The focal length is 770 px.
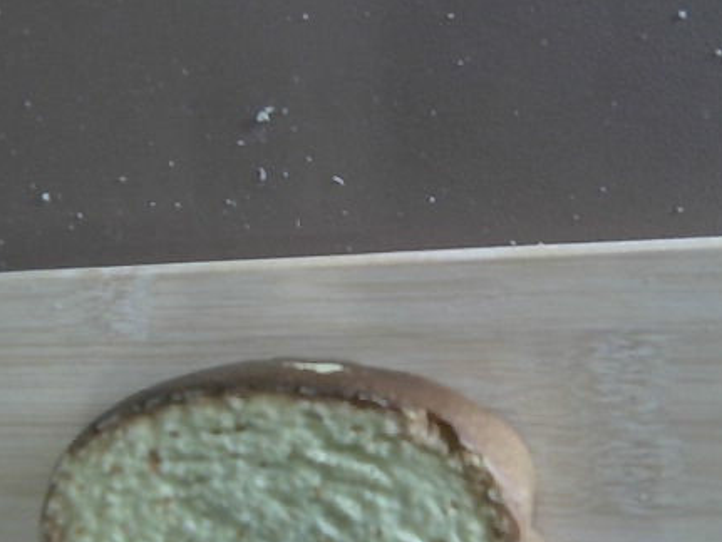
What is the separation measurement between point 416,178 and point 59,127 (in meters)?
0.09

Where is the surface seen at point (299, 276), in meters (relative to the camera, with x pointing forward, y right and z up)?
(0.172, -0.013, -0.001)

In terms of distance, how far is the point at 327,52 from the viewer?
18.1 centimetres

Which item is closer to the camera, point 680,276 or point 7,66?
point 680,276

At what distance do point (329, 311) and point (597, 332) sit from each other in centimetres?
5.7

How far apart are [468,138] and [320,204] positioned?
3.8 cm

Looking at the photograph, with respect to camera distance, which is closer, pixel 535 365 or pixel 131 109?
pixel 535 365

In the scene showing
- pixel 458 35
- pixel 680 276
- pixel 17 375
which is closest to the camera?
pixel 680 276

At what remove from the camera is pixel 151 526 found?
0.16 meters

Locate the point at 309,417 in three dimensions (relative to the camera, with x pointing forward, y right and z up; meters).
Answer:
(0.153, -0.010, -0.029)

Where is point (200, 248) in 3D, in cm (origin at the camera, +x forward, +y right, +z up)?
(19.4, -3.9, 0.6)

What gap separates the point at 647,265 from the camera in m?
0.15

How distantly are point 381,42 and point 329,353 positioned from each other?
7.2cm

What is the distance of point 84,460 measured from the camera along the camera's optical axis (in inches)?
6.54

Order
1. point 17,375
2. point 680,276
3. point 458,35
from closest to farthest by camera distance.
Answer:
point 680,276 < point 458,35 < point 17,375

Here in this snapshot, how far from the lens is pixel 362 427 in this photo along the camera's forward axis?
0.491 ft

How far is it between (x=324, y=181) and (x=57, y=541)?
9.7cm

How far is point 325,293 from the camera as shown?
0.17m

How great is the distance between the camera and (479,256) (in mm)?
160

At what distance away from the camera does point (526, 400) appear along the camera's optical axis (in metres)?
0.16

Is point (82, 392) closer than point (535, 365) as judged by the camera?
No

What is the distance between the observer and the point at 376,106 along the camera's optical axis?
0.586 feet
